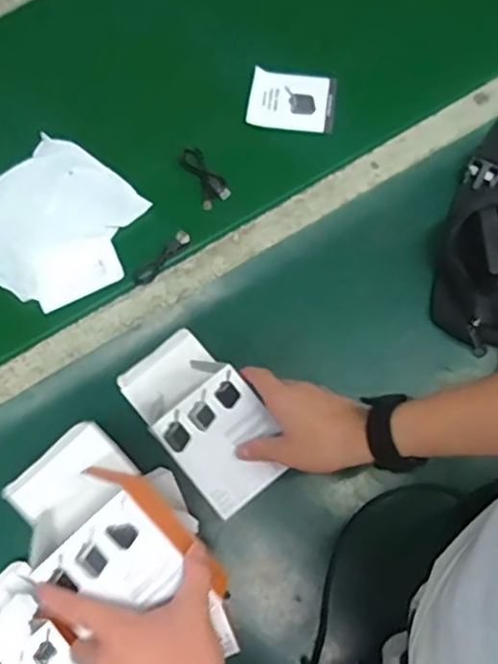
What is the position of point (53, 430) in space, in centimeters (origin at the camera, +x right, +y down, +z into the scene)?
(-21.6, 10.9, 65.8)

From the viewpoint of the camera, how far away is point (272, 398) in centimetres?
55.4

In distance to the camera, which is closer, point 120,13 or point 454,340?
point 454,340

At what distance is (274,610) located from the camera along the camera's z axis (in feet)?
1.95

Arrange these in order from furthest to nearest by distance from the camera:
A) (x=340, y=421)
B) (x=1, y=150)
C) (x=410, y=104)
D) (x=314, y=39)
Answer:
(x=410, y=104), (x=314, y=39), (x=1, y=150), (x=340, y=421)

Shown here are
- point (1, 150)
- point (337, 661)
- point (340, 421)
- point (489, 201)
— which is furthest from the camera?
point (1, 150)

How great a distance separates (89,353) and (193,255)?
160mm

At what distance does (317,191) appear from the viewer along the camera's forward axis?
71.5 cm

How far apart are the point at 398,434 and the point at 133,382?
0.28 meters

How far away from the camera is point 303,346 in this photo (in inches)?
26.61

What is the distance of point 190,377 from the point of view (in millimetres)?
650

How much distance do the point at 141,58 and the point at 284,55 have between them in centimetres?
47.0

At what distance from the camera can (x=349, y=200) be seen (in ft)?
2.35

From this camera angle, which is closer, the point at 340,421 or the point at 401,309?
the point at 340,421

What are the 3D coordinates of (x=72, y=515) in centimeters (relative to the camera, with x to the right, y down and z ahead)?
(-14.8, 15.4, 50.0)

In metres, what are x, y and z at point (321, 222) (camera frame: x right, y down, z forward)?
(0.078, -0.119, 0.695)

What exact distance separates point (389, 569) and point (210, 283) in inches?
13.66

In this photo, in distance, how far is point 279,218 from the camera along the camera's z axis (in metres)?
0.71

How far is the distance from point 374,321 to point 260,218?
170 millimetres

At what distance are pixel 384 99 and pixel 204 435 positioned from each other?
1127mm

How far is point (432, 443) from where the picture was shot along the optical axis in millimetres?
472

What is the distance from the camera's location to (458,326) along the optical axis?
0.68 m

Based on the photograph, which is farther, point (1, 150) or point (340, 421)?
point (1, 150)
